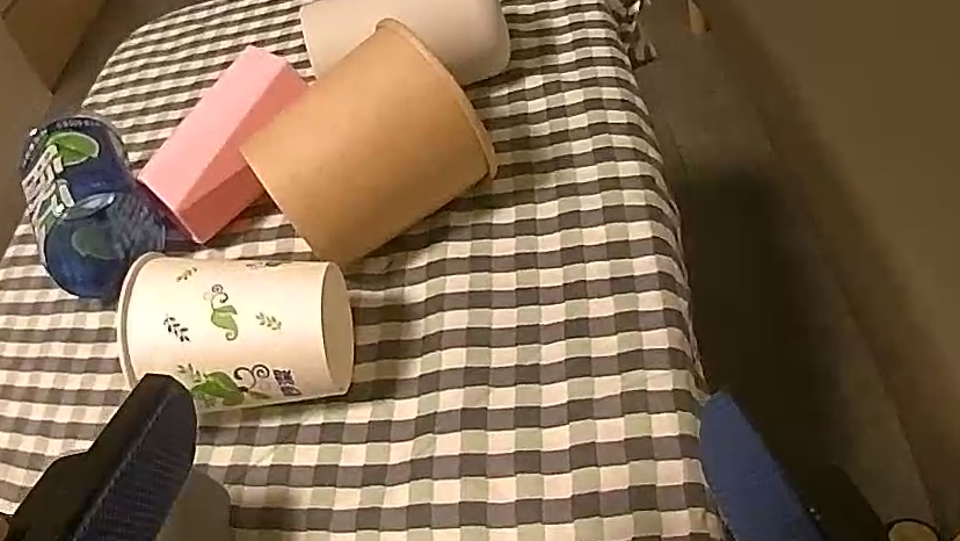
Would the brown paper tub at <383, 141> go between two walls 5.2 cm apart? no
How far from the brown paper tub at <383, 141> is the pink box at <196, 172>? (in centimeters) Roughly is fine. ~11 cm
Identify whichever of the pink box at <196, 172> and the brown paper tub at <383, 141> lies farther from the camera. the pink box
